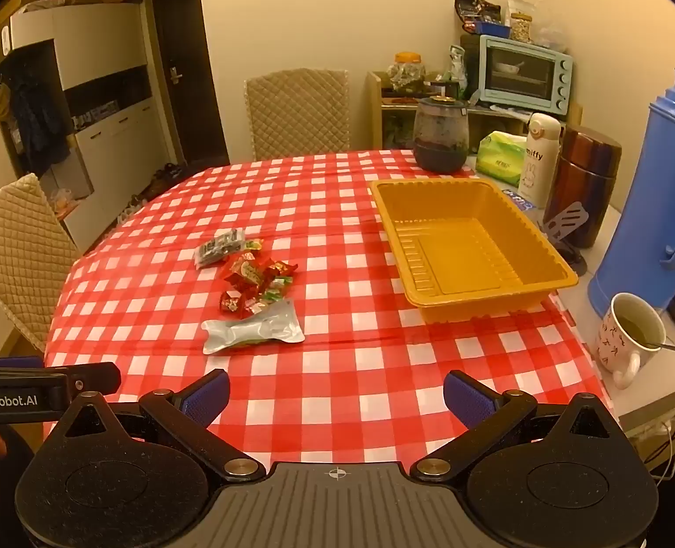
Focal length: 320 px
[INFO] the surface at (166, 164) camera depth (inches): 112
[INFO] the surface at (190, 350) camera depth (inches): 14
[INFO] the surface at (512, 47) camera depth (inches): 37
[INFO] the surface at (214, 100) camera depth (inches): 107
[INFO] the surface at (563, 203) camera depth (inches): 18
